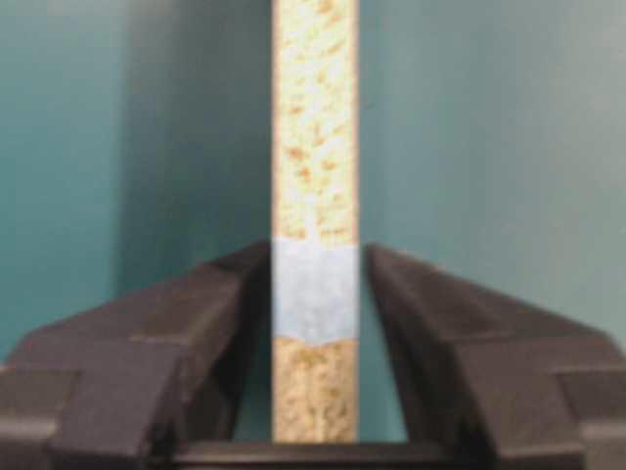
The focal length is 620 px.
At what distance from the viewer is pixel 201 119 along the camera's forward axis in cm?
17.1

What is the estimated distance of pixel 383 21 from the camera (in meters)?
0.17

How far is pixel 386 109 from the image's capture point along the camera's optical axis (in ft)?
0.55

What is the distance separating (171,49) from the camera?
0.569ft

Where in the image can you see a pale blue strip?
(313, 290)

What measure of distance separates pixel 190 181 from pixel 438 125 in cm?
6.9

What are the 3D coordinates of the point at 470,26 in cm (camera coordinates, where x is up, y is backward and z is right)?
(5.5, -16.8, 4.6)

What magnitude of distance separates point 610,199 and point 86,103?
5.65 inches

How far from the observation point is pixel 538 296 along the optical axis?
167 millimetres

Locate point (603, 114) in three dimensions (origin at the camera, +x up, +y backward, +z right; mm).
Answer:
(31, -162, 79)

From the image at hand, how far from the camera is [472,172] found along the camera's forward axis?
0.17 metres

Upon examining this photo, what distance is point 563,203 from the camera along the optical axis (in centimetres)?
16.5

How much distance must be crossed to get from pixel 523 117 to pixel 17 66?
0.14 m

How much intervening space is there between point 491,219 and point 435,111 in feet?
0.11

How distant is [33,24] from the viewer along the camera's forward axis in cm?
17.4
